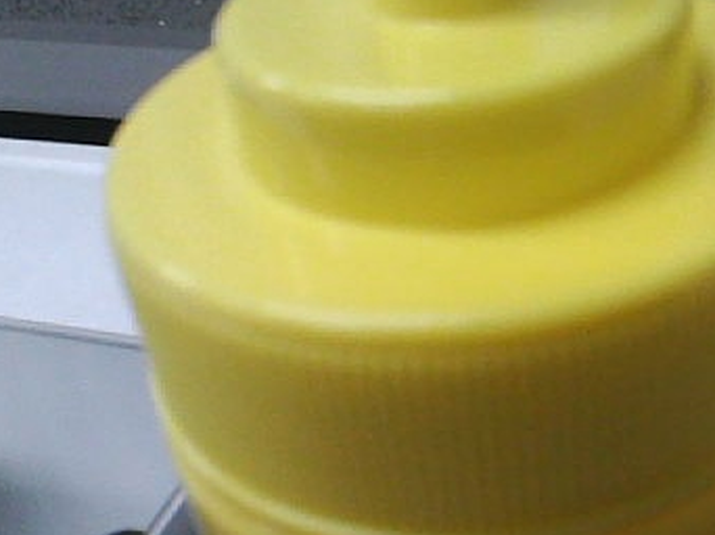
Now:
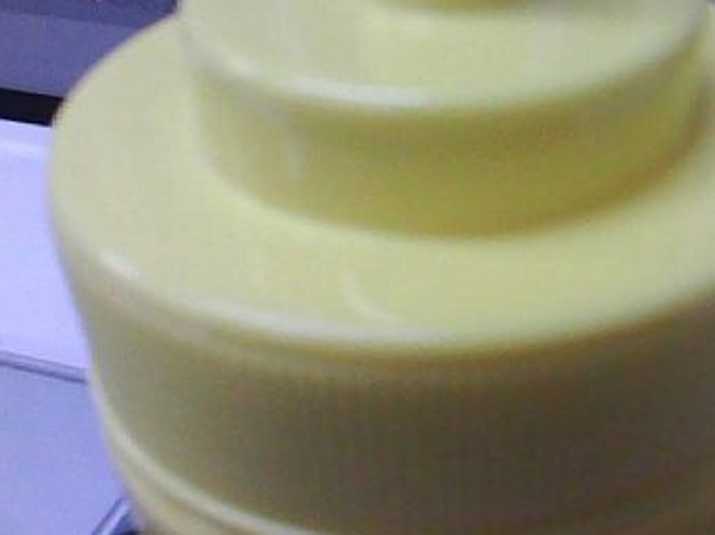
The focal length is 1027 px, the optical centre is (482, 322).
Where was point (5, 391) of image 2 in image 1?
[97, 360]
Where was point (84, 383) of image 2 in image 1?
hidden
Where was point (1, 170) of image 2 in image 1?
[81, 187]
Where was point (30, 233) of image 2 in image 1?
[110, 238]
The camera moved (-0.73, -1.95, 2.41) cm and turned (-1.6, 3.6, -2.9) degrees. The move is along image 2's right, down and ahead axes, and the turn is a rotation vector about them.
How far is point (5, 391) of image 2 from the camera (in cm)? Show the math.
Match in image 1: (97, 360)
Lens distortion: small
Corrected for the turn = (97, 360) rotated by (1.6, -3.6, 2.9) degrees = (21, 310)
Disparity in y = 310 - 391 = -81 px
Pixels from centre = 310 - 322 = -12 px
Depth = (focal length * move down - pixels from centre * move ahead) / disparity = (1027 * (-1.95) - (-12) * 2.41) / (-81) = (-2002.65 - (-28.92)) / (-81) = -1973.73 / (-81) = 24.4 cm
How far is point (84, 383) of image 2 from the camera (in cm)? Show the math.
Match in image 1: hidden, so can't triangulate
Estimated depth: about 24.8 cm
